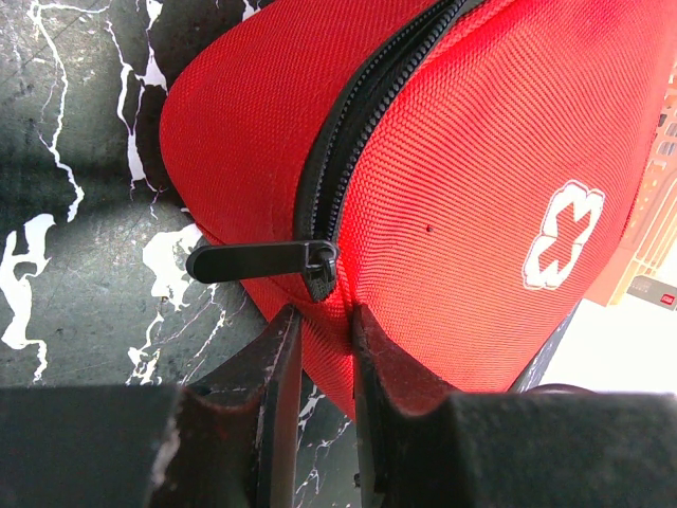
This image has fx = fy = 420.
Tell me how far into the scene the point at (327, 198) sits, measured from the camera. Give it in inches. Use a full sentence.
The estimated depth of the point at (327, 198) from the camera is 4.2 in.
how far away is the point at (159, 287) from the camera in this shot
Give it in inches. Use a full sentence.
The z-distance from the camera to the point at (159, 287) is 7.0 in.
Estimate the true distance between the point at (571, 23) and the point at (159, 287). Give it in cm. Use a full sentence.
From the point at (571, 23) to the point at (159, 287) it is 18.8 cm.
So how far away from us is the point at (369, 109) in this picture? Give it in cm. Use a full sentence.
The point at (369, 109) appears at a camera distance of 10.3 cm.
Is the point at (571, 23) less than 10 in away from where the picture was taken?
yes
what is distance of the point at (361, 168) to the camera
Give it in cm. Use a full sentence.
The camera is separated from the point at (361, 168) by 11.2 cm.
